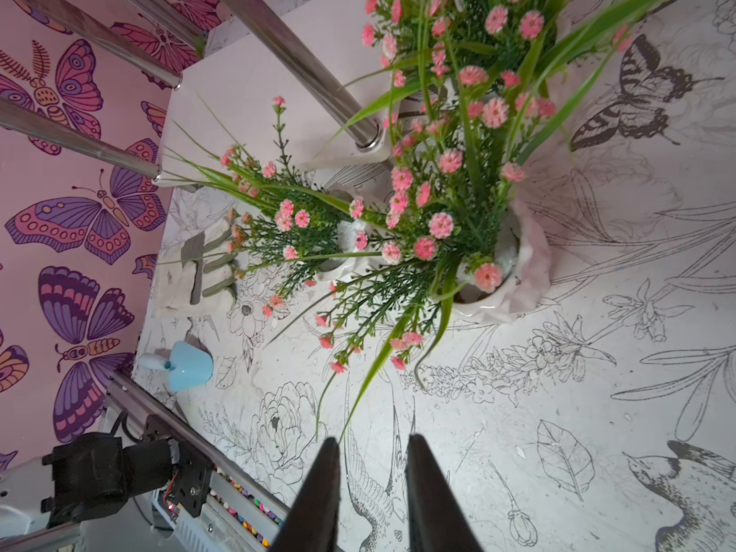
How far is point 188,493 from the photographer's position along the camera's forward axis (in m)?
0.47

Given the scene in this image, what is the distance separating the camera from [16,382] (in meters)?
0.59

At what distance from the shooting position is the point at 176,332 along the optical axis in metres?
0.58

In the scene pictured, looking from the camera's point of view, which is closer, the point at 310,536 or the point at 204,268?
the point at 310,536

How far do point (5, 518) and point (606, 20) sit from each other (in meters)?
0.63

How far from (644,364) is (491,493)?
0.469 feet

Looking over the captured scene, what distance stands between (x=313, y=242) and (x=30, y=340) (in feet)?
2.26

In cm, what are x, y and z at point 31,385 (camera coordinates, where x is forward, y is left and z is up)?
(60.6, 62.6, -19.0)

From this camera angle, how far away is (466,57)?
0.18 m

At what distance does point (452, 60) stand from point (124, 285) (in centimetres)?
79.5

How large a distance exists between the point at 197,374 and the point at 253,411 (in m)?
0.13

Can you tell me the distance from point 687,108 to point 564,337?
0.17 meters

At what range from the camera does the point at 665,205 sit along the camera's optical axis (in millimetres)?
221

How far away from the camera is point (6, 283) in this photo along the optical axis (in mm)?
563

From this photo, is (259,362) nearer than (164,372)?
Yes

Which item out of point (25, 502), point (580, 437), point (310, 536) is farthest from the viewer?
point (25, 502)

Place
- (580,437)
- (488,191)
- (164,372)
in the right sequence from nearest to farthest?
(488,191), (580,437), (164,372)

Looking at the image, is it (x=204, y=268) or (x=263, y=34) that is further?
(x=204, y=268)

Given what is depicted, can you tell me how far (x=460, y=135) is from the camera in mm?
153

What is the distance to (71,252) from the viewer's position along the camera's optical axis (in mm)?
630

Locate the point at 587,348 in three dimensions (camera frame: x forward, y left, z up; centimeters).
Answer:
(23.4, -16.0, -4.9)

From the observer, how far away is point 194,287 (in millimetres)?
553

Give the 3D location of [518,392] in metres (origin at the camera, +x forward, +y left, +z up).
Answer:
(0.256, -0.120, -0.086)
